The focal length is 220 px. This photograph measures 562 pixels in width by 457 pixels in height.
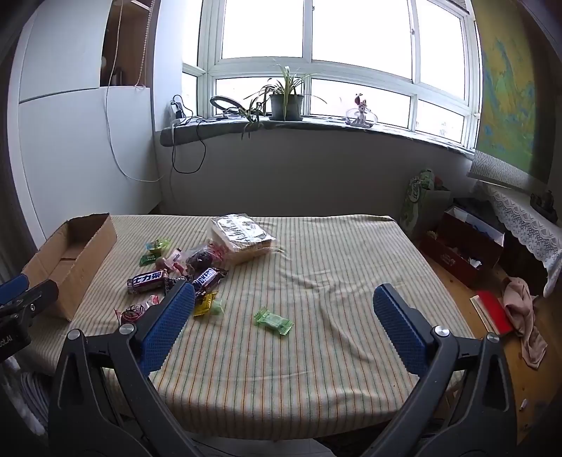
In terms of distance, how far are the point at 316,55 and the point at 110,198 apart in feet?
5.05

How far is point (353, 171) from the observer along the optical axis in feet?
2.71

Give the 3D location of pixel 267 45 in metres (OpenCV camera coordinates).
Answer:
(-0.105, -1.258, 1.163)

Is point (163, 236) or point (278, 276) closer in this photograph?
point (278, 276)

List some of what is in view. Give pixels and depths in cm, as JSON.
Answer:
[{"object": "little green wrapped candy", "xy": [273, 322], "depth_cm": 25.1}]

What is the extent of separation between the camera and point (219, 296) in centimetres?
29.2

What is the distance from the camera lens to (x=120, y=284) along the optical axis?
0.28m

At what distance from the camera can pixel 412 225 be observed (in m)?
0.83

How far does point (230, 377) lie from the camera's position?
0.606 feet

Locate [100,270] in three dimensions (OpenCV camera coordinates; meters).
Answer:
(-0.351, 0.093, 0.302)

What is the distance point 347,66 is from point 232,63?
0.82 m

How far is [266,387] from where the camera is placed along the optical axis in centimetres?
17.8

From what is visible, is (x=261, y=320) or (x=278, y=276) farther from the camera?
(x=278, y=276)

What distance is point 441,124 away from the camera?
137.3 centimetres

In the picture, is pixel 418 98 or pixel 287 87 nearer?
pixel 287 87

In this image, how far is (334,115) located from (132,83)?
4.247ft

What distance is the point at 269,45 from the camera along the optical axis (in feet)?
3.81

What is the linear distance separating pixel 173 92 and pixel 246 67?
65.9 cm
